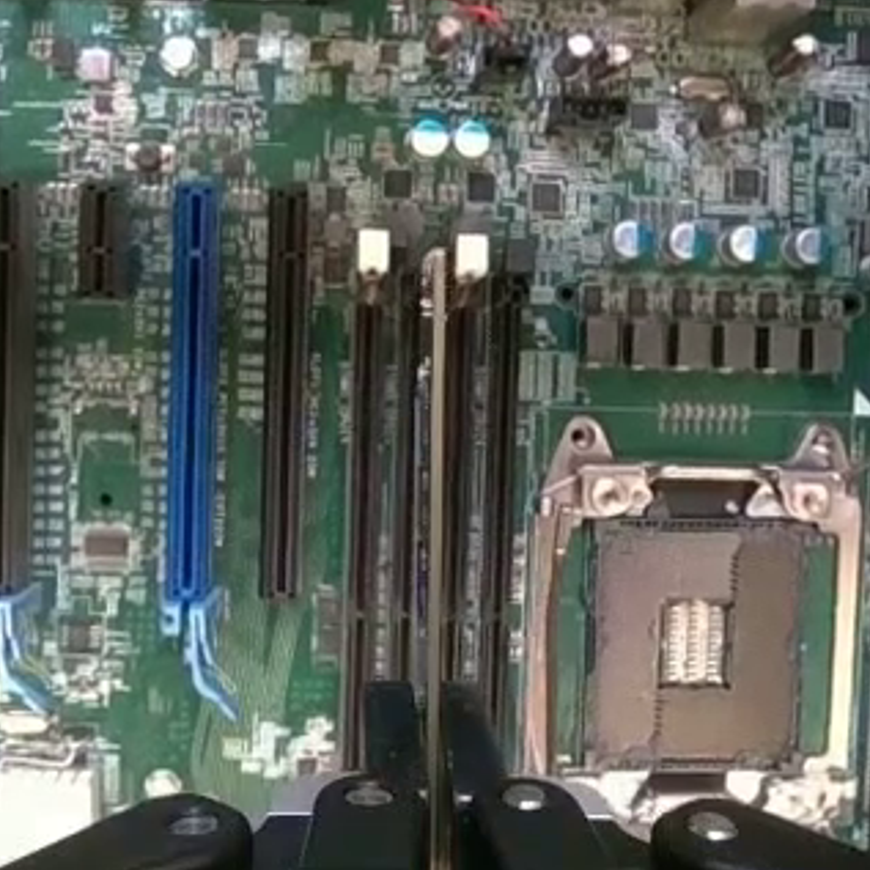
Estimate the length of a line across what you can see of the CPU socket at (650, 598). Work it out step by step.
Real span ≈ 7.7 cm
Opposite edges: (532, 592), (858, 609)
Apparent span = √((858 - 532)² + (609 - 592)²) = 326 px
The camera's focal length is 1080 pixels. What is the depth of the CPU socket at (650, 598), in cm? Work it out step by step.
Distance from the camera = focal length × real span / apparent span = 1080 × 7.7 / 326 = 25.5 cm
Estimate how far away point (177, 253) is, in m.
0.234
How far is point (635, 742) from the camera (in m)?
0.248
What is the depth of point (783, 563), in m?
0.248
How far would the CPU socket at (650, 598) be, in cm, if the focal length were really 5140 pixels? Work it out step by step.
Distance from the camera = focal length × real span / apparent span = 5140 × 7.7 / 326 = 121.4 cm
